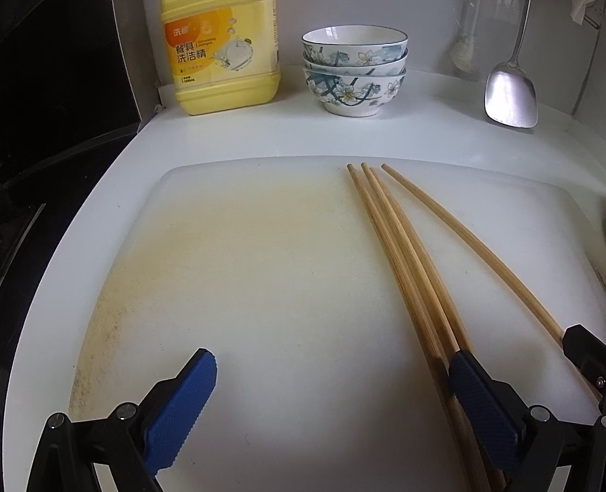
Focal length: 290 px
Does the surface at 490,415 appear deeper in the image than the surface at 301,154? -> No
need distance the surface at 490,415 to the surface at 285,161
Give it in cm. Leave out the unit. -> 20.7
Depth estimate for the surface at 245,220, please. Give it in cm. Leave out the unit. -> 17.7
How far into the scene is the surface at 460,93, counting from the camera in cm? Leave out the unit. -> 35.5
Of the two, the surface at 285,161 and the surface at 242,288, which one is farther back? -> surface at 285,161
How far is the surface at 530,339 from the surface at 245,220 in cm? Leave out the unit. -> 18.0
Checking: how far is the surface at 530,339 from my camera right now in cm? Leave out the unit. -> 11.1
